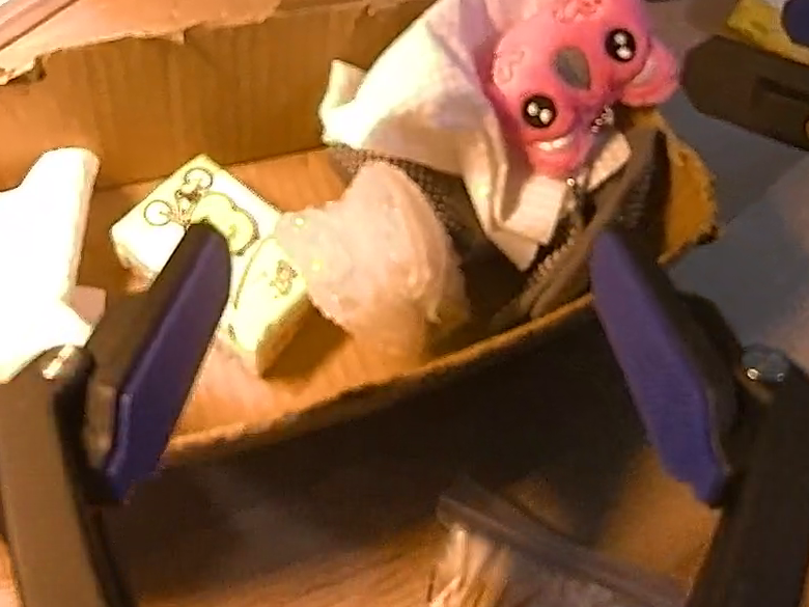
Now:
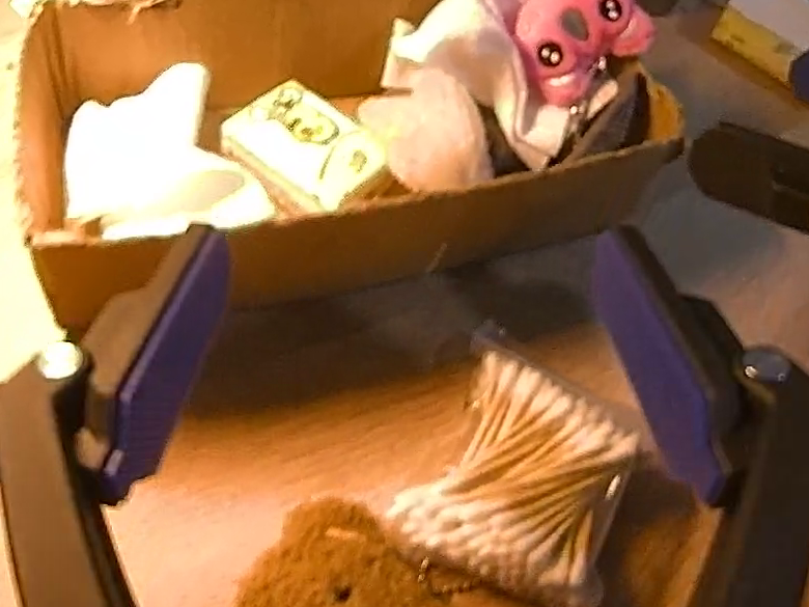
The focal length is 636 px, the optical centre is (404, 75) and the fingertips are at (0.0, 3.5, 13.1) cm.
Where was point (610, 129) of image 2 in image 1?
[619, 216]
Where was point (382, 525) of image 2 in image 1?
out of view
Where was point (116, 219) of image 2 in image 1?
out of view
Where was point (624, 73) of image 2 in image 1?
[638, 127]
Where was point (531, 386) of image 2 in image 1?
[508, 572]
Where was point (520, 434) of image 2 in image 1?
out of view
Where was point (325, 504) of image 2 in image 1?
out of view
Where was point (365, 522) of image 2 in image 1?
out of view
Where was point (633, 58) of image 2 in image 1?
[649, 108]
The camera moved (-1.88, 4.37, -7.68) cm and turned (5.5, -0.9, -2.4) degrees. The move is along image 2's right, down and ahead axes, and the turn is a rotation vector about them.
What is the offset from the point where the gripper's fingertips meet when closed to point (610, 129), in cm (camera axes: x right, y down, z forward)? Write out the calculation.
In image 1: (619, 216)
Lens distortion: small
Without the rotation = (619, 216) rotated by (-5.5, 0.9, 2.4) degrees = (629, 292)
Disparity in y = 292 - 129 = 163 px
Pixels from centre = 292 - 75 = 217 px
Depth = (focal length × move down - pixels from centre × move ahead) / disparity = (636 × 4.37 - 217 × (-7.68)) / 163 = (2779.32 - (-1666.56)) / 163 = 4445.88 / 163 = 27.3 cm
Right of the camera ≈ 9.2 cm
Down from the camera ≈ 2.4 cm
Offset = (right, down, depth) - fingertips = (9.2, 2.4, 27.3) - (0.0, 3.5, 13.1) = (9.2, -1.1, 14.2) cm
Between the fingers? no
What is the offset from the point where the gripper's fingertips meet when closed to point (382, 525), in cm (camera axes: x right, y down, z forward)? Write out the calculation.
In image 1: out of view, so can't triangulate
Depth by eye ≈ 15.6 cm
Right of the camera ≈ -0.7 cm
Down from the camera ≈ 13.5 cm
Offset = (right, down, depth) - fingertips = (-0.7, 13.5, 15.6) - (0.0, 3.5, 13.1) = (-0.7, 10.0, 2.5) cm
Between the fingers? no
